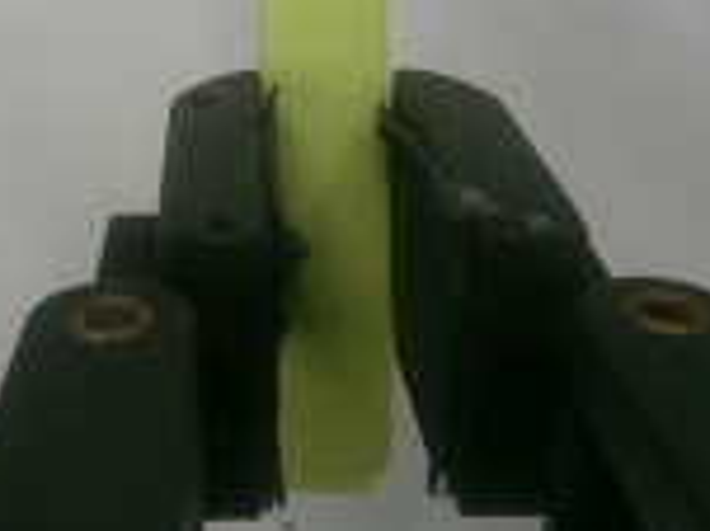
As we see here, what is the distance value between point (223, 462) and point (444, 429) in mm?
18

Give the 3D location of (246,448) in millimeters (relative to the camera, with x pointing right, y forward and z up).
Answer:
(-9, 80, -14)

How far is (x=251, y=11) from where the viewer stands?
0.500 feet

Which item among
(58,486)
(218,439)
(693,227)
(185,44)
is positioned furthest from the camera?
(185,44)

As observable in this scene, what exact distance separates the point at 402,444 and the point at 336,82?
5.8 centimetres

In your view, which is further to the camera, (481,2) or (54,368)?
(481,2)

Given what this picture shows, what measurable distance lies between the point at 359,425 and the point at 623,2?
7.2 cm

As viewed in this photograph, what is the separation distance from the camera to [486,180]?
82 mm

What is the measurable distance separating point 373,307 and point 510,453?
19 mm

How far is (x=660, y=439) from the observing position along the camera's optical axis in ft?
0.212

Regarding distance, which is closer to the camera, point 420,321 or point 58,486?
point 58,486

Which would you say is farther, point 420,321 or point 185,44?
point 185,44

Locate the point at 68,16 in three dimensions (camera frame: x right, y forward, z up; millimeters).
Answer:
(-47, 161, 41)

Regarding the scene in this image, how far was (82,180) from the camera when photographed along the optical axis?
0.155 meters

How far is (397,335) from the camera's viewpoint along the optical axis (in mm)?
95

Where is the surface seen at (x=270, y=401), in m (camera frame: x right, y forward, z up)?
(-0.007, 0.079, -0.010)

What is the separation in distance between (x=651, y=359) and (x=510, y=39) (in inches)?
3.05

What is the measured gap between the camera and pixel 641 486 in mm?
66

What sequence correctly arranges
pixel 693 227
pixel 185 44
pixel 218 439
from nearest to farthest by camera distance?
pixel 218 439, pixel 693 227, pixel 185 44

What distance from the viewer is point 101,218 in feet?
0.502

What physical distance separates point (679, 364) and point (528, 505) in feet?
0.067

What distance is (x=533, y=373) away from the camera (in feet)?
0.263

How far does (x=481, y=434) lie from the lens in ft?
0.269
